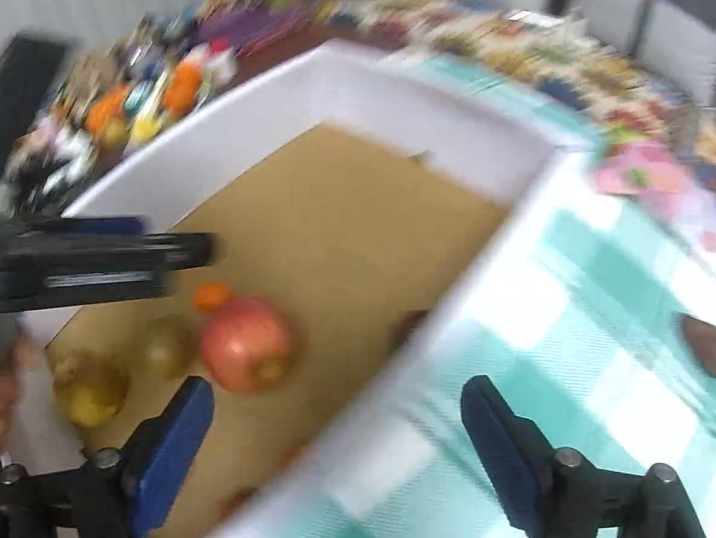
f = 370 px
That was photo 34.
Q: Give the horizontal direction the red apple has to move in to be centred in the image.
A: right
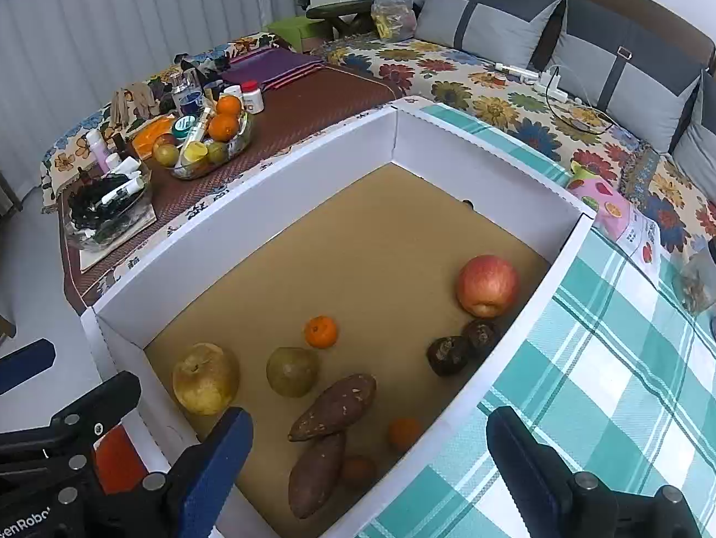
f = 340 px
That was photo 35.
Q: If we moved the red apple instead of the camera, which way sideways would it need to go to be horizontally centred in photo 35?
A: left
